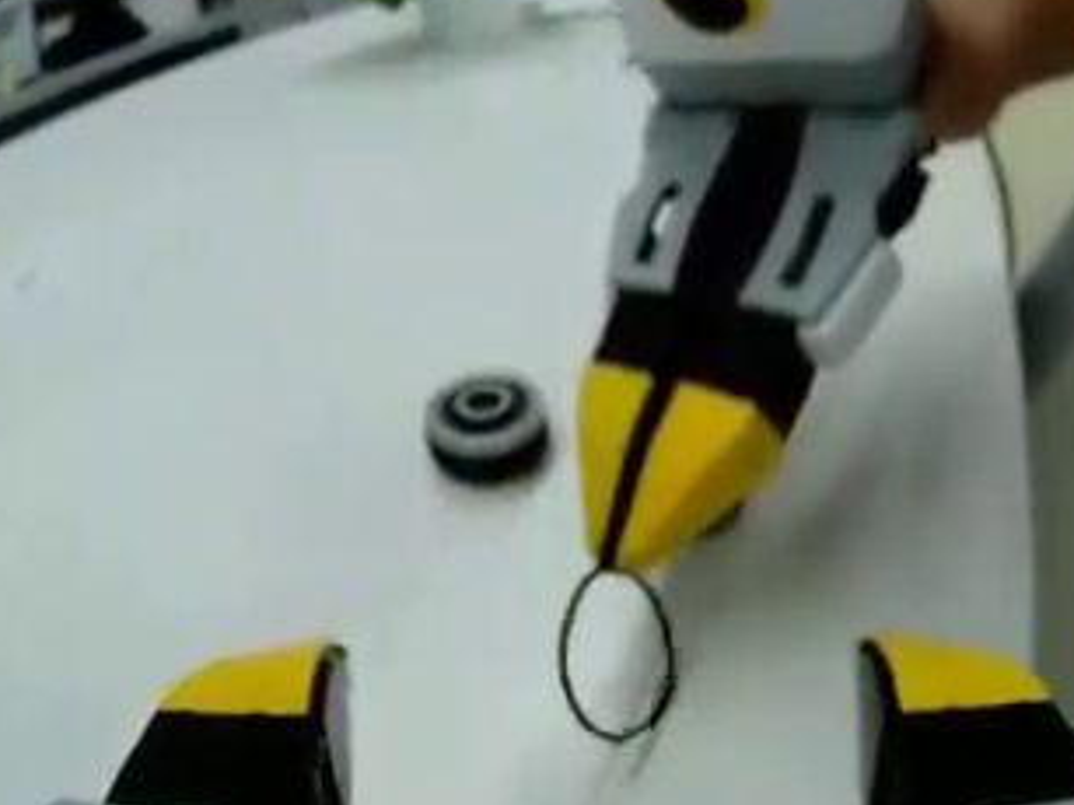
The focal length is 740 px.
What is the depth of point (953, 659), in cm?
8.9
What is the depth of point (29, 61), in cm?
173.1
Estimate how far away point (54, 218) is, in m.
0.520
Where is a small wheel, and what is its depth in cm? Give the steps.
Pixel: (484, 421)
Opposite edges: (425, 430), (547, 430)
Span in pixels = 547 - 425 = 122 px
True span ~ 4.1 cm
Distance = focal length * true span / span in pixels = 740 * 4.1 / 122 = 24.9 cm
